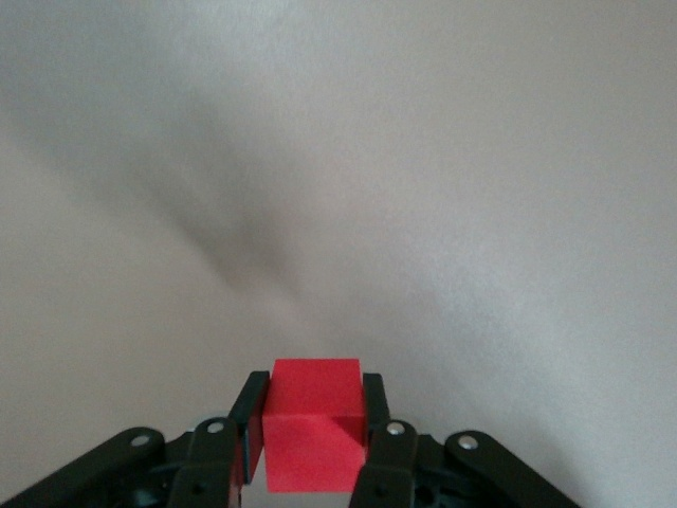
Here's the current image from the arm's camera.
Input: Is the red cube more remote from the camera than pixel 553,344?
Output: no
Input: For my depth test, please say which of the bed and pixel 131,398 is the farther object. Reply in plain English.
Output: I can't find the bed in this picture.
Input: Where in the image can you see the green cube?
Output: No green cube in view, so I can't say.
